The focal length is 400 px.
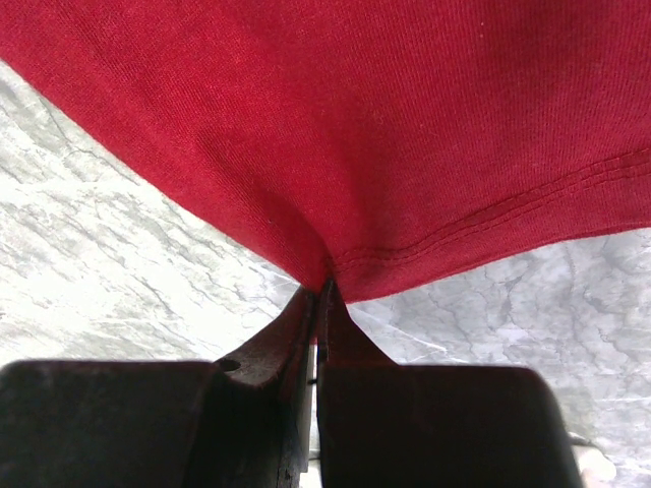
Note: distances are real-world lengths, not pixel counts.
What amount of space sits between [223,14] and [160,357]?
0.564 ft

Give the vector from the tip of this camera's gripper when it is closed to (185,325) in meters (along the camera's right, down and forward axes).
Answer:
(-0.061, 0.019, 0.030)

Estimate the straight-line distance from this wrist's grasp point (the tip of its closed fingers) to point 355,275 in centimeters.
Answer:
1.8

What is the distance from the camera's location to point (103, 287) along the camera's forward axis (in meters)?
0.16

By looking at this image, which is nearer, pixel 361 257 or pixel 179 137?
pixel 179 137

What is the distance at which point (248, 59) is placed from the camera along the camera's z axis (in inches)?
3.70

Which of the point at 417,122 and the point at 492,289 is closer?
the point at 417,122

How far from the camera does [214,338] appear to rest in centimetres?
18.5

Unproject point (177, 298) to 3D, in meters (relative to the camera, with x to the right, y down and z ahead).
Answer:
(-0.065, 0.023, 0.165)

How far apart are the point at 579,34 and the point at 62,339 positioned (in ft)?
0.79

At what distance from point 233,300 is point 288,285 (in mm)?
27

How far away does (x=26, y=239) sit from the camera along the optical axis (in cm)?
14.8

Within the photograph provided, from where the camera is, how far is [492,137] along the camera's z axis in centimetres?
10.2

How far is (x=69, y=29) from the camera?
0.09 meters

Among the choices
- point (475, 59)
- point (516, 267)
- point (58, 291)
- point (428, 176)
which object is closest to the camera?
point (475, 59)

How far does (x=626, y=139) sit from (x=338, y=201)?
0.08m

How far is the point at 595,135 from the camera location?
100 millimetres

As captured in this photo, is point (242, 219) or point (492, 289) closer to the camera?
point (242, 219)

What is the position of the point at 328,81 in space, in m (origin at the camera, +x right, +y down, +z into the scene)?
(-0.001, -0.039, 0.096)

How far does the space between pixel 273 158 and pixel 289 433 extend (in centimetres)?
7.4

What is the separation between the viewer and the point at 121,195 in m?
0.13

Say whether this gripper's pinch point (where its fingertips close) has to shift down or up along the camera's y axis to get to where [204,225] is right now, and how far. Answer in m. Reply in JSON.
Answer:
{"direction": "up", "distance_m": 0.024}

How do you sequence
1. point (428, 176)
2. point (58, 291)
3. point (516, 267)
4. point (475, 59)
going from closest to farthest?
1. point (475, 59)
2. point (428, 176)
3. point (516, 267)
4. point (58, 291)

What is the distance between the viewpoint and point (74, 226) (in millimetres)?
140

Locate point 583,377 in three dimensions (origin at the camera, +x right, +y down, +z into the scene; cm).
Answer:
(11.5, 6.2, 18.2)

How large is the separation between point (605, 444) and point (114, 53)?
0.30 metres

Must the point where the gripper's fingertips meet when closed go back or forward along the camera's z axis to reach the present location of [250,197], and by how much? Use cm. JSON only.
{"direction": "back", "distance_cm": 3.0}
